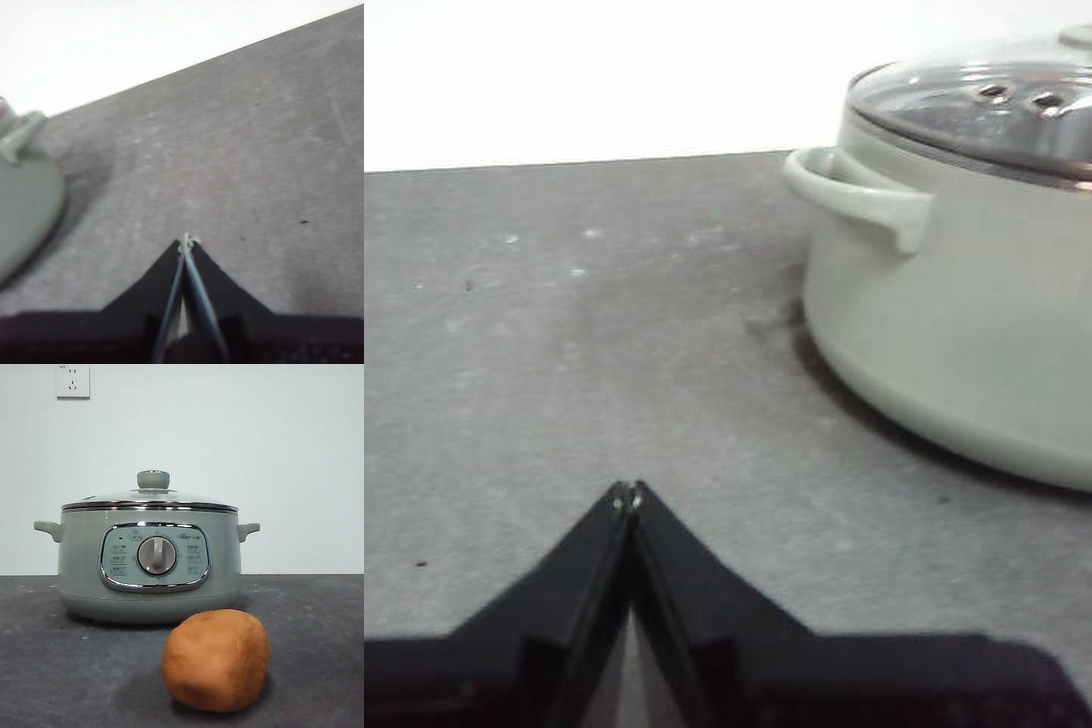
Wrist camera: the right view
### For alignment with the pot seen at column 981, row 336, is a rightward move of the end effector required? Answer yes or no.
Yes.

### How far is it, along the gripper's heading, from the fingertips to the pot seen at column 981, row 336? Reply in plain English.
Along the tool axis, the pot seen at column 981, row 336 sits beyond the tool tip by 14.4 centimeters.

